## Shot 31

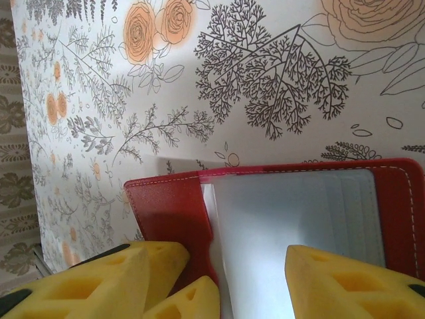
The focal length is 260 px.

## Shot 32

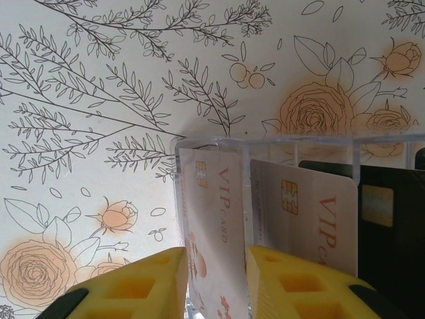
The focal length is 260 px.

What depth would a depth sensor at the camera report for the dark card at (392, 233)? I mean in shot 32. Roughly 7.3 cm.
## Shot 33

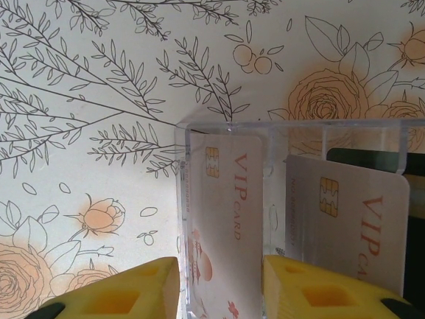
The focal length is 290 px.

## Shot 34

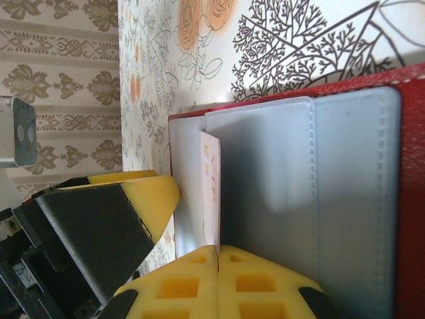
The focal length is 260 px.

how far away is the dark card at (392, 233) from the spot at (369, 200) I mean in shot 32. Roughly 1.0 cm.
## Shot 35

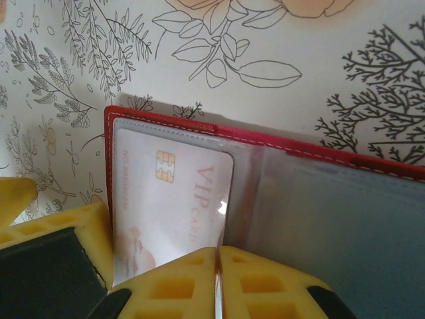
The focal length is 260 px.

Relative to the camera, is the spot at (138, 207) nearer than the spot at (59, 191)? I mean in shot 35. Yep.
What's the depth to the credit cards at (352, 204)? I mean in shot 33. Roughly 8.0 cm.
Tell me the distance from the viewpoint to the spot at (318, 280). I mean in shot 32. Roughly 6.8 cm.
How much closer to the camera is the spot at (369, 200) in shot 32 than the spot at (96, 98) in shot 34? 45.0 cm.
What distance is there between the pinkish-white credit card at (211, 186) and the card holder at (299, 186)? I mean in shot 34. Roughly 4.2 cm.
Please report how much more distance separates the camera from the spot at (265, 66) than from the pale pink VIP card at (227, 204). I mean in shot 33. Roughly 3.5 cm.
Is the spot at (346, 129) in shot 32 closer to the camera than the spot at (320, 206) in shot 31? Nope.
